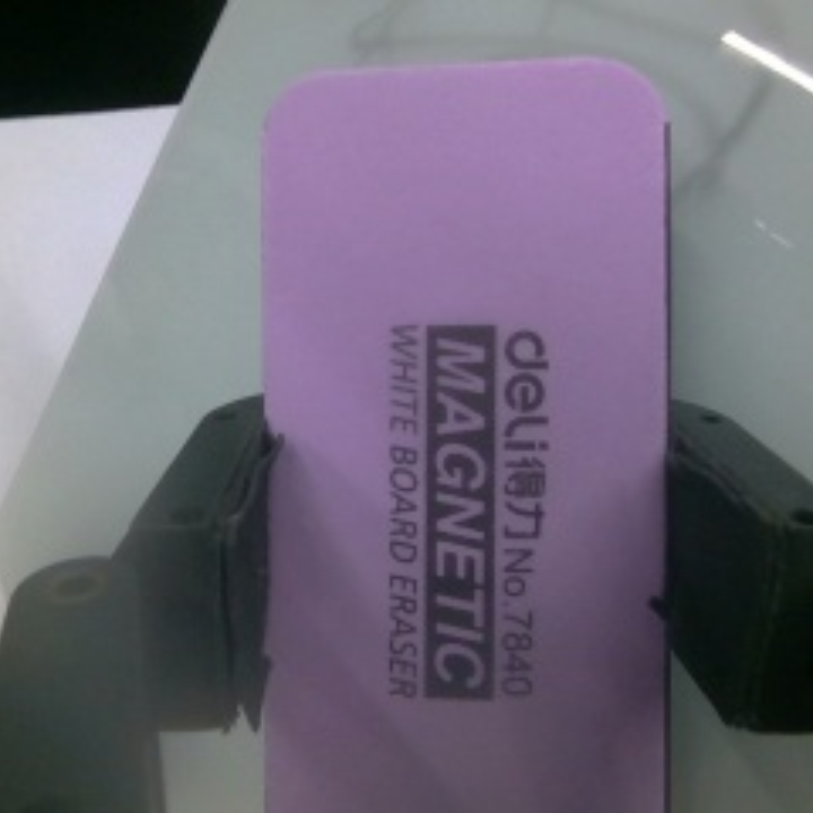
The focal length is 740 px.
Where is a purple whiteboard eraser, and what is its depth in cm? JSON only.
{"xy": [465, 177], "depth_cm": 8.9}
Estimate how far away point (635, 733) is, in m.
0.09
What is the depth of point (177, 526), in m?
0.07
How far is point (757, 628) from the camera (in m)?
0.07
